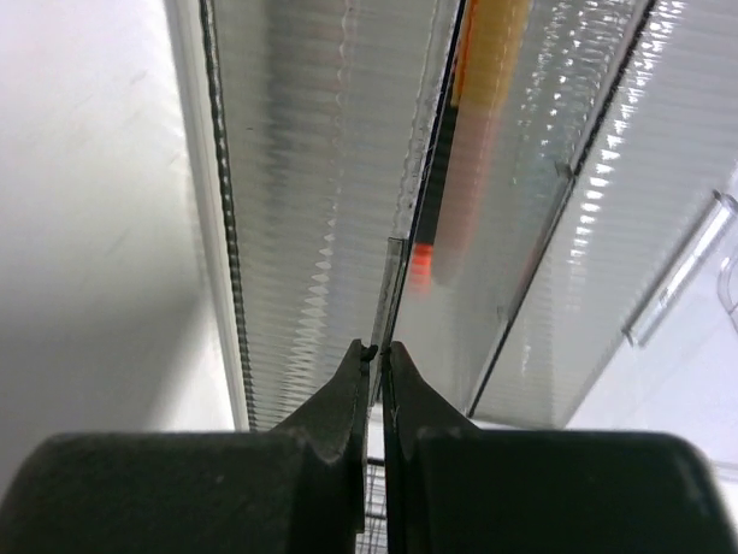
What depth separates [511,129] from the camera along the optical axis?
0.487 feet

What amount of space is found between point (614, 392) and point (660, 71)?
153 mm

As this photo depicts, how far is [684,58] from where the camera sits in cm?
12.9

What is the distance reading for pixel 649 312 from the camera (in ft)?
0.606

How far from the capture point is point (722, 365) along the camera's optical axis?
0.676 feet

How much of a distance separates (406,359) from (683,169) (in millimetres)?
110

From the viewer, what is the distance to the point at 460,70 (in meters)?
0.139

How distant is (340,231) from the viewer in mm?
182

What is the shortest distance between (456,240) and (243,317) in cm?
10.1

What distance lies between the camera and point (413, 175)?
162 millimetres

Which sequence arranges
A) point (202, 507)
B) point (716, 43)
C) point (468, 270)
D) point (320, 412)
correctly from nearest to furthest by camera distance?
point (202, 507) < point (320, 412) < point (716, 43) < point (468, 270)

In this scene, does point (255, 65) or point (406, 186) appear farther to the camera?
point (406, 186)

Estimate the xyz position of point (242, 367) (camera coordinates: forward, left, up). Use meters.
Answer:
(0.232, 0.062, -0.044)

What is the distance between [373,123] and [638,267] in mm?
112

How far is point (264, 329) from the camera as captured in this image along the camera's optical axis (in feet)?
0.715

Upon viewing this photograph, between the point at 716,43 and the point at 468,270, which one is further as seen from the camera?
the point at 468,270

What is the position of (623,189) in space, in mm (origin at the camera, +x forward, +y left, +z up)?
(156, -85, 29)

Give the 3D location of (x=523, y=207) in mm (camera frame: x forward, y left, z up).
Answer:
(166, -54, 24)

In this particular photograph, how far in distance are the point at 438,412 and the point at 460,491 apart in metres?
0.059

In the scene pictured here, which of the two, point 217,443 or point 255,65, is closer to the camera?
point 217,443

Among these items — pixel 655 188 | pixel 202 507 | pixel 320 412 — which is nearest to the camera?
pixel 202 507

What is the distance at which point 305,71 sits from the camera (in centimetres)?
14.5

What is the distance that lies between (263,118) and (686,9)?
12.4 centimetres
